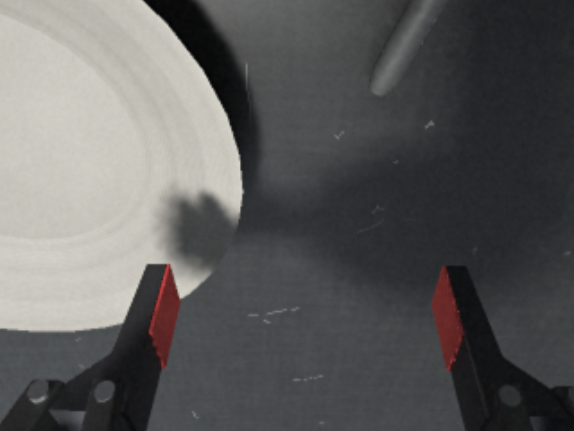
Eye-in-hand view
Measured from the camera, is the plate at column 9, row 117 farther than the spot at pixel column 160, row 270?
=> yep
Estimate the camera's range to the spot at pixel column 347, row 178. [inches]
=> around 7.5 in
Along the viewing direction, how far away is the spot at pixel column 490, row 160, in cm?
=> around 18.5 cm
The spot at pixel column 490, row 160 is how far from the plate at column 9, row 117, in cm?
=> around 17.6 cm
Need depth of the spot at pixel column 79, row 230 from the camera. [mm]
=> around 206 mm
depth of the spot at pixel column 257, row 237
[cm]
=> around 21.5 cm
